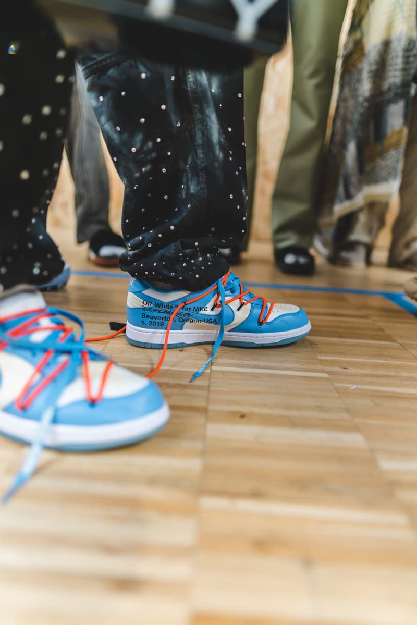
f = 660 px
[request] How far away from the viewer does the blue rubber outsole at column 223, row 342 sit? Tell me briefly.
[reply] About 1106 millimetres from the camera.
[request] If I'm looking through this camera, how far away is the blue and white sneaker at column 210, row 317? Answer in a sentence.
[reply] I'd say 1075 millimetres.
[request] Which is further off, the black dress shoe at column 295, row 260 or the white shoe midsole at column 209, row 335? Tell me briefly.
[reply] The black dress shoe.
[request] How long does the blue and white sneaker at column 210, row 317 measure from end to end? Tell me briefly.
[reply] Roughly 295 millimetres.
